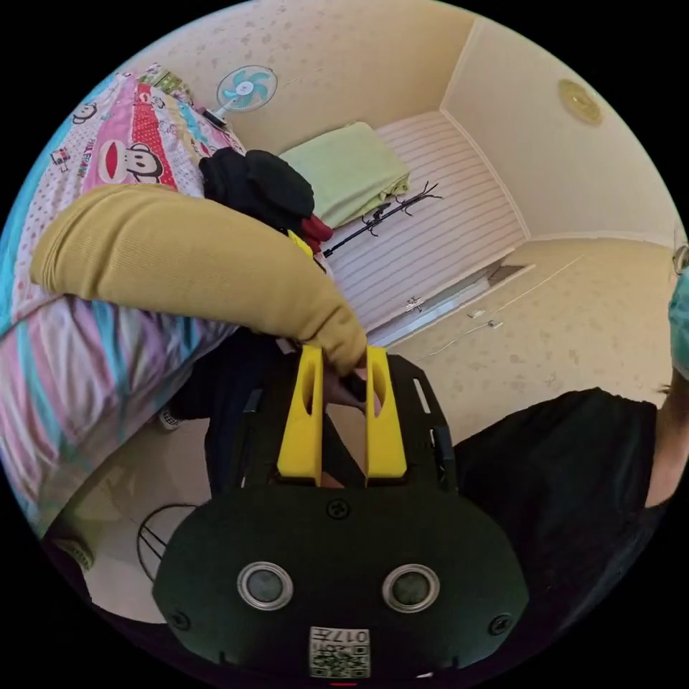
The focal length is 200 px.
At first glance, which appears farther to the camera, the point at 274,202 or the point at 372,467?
the point at 274,202

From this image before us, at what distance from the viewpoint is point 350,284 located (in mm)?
2474

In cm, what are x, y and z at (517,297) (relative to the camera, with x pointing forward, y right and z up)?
(112.6, 121.7, 39.5)

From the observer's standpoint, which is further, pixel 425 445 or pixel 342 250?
pixel 342 250

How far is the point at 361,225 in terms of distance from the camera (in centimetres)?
207.9

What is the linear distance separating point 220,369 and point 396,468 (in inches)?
12.94

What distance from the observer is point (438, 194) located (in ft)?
6.11

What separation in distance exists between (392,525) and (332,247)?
2.49m

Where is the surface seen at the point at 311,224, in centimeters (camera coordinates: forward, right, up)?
(67.3, -13.8, 48.4)

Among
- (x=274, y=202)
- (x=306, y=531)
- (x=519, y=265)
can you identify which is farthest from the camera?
(x=519, y=265)

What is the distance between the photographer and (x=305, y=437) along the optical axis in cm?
7.2

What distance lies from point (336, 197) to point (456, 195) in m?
1.50

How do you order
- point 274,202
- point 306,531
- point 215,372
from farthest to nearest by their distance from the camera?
point 274,202, point 215,372, point 306,531

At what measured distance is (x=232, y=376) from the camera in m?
0.29

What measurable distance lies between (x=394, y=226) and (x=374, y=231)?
252mm

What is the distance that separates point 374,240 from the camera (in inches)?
87.40

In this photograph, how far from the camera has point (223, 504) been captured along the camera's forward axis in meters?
0.04

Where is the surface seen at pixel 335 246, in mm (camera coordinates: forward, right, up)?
(2163, -146, 1223)

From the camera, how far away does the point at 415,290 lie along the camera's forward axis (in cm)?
238.9

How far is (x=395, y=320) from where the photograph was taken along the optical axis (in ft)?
6.66

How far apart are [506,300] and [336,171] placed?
2016 millimetres

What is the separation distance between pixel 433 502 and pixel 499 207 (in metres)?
3.22

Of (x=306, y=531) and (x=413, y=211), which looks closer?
(x=306, y=531)
